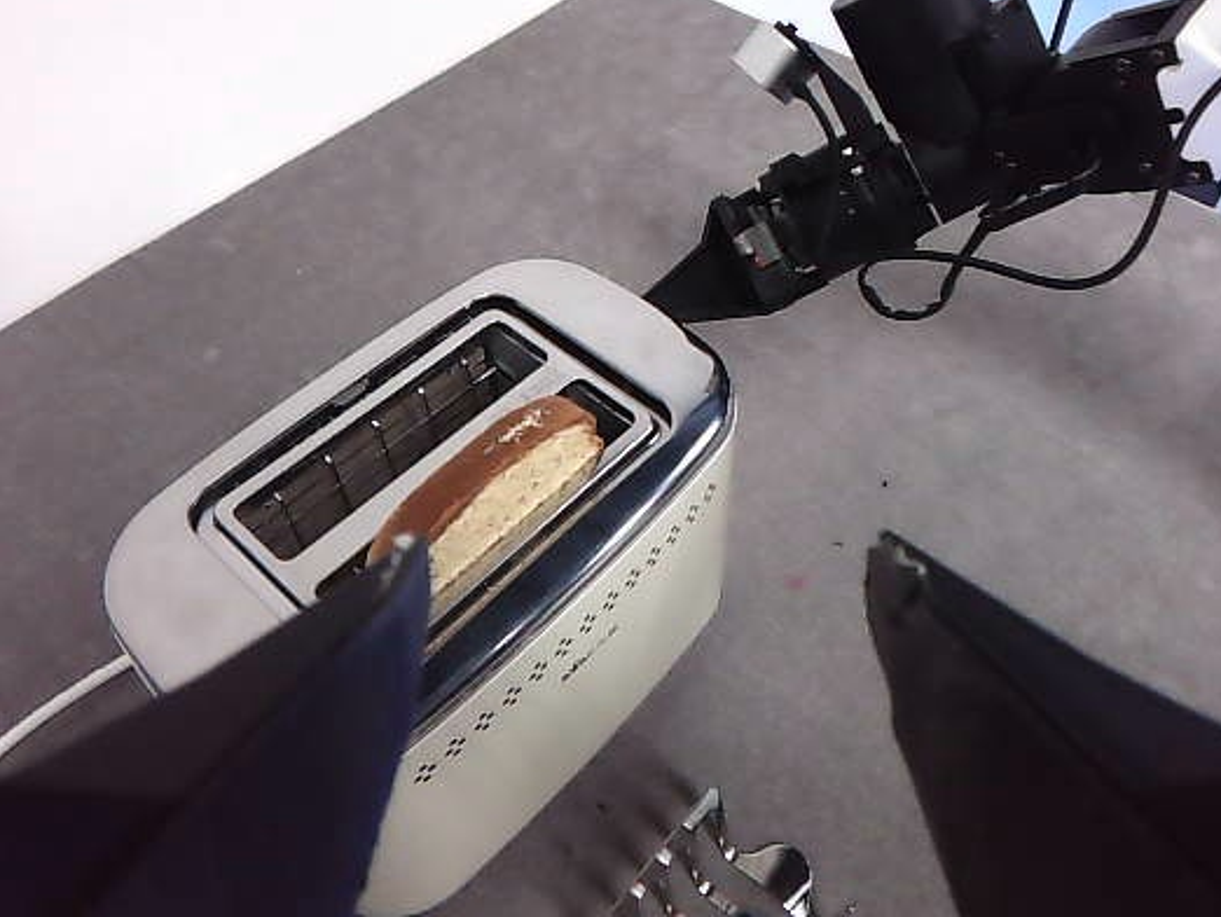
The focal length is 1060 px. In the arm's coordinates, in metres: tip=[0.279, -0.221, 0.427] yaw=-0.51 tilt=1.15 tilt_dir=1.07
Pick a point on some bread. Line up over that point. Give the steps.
Bread: pixel (499, 478)
Going straight down, the gripper lands: below the picture
Offset right in the picture: about -0.059 m
Offset up in the picture: about 0.162 m
Picture right, in the arm's axes = (cos(yaw), sin(yaw)) = (cos(-0.51), sin(-0.51)) = (0.873, -0.488)
Picture up, in the arm's axes = (-sin(yaw), cos(yaw)) = (0.488, 0.873)
Move = offset right * picture right + offset up * picture up = -0.059 * (0.873, -0.488) + 0.162 * (0.488, 0.873) = (0.028, 0.170) m
New position = tip + move = (0.279, -0.221) + (0.028, 0.170) = (0.307, -0.051) m
Distance to move = sqrt(0.028^2 + 0.170^2) = 0.172 m
Already lined up (within 0.02 m)? 0.172 >= 0.02, so no
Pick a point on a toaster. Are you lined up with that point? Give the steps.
Toaster: pixel (567, 614)
Going straight down, the gripper lands: below the picture
Offset right in the picture: about -0.039 m
Offset up in the picture: about 0.142 m
Picture right, in the arm's axes = (cos(yaw), sin(yaw)) = (cos(-0.51), sin(-0.51)) = (0.873, -0.488)
Picture up, in the arm's axes = (-sin(yaw), cos(yaw)) = (0.488, 0.873)
Move = offset right * picture right + offset up * picture up = -0.039 * (0.873, -0.488) + 0.142 * (0.488, 0.873) = (0.035, 0.143) m
New position = tip + move = (0.279, -0.221) + (0.035, 0.143) = (0.314, -0.078) m
Distance to move = sqrt(0.035^2 + 0.143^2) = 0.147 m
Lined up (within 0.02 m)? 0.147 >= 0.02, so no
